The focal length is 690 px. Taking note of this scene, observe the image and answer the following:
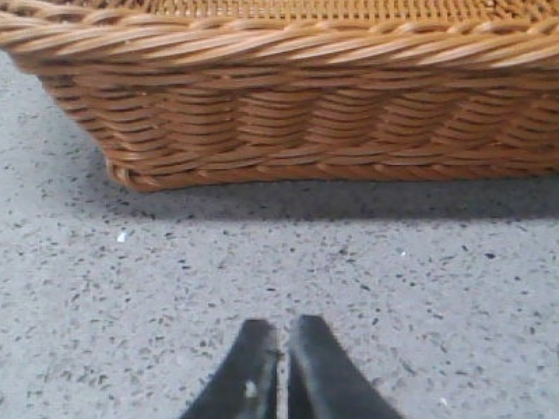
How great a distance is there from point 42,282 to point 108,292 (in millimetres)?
20

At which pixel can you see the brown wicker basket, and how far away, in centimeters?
(365, 106), 20.3 centimeters

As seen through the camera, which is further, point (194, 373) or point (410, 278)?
point (410, 278)

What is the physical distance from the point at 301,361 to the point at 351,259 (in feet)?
0.385

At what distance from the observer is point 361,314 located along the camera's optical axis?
0.190m

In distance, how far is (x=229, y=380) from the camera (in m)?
0.088

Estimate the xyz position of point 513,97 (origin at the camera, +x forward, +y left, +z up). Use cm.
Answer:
(19.8, -6.7, 3.2)

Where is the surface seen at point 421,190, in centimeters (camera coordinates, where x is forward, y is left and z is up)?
(24.0, -5.0, 0.7)

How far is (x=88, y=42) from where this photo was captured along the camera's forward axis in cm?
17.0

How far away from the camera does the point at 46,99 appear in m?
0.289

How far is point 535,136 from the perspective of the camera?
0.723ft

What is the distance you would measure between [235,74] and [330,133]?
4.7 centimetres

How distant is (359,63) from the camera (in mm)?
178

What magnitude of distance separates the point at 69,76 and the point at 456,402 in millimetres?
133

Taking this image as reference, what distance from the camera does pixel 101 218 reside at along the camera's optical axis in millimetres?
223

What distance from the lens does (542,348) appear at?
182 mm

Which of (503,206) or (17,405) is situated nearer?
(17,405)

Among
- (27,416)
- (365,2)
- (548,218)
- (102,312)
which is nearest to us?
(27,416)
